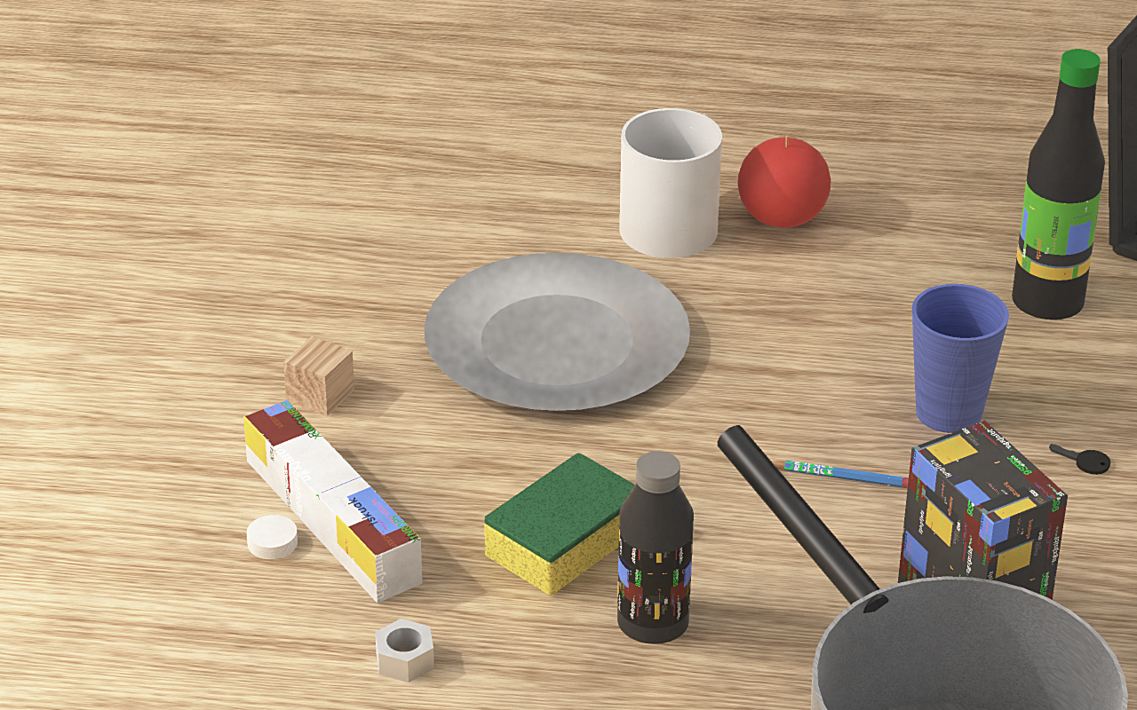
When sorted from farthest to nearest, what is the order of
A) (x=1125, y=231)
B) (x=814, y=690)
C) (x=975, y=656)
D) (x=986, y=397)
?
(x=1125, y=231)
(x=986, y=397)
(x=975, y=656)
(x=814, y=690)

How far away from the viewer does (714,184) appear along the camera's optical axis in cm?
231.1

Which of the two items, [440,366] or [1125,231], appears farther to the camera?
[1125,231]

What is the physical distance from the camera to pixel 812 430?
214.4 centimetres

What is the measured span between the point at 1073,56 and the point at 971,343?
0.831 feet

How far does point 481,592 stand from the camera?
199.2cm

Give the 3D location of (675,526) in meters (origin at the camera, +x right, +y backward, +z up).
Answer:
(0.074, -1.891, -0.118)

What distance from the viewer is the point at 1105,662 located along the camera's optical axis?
178.4 cm

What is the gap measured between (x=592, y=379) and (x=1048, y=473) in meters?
0.36

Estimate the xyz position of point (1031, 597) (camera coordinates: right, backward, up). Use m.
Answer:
(0.307, -1.823, -0.161)

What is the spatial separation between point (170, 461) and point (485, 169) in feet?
1.54

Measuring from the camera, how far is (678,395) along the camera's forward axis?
2179 millimetres

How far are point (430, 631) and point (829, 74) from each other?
2.817ft

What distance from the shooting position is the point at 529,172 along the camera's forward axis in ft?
7.99

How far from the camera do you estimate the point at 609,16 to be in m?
2.66

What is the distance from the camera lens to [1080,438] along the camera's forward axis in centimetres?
213.8

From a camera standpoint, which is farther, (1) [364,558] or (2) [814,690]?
(1) [364,558]
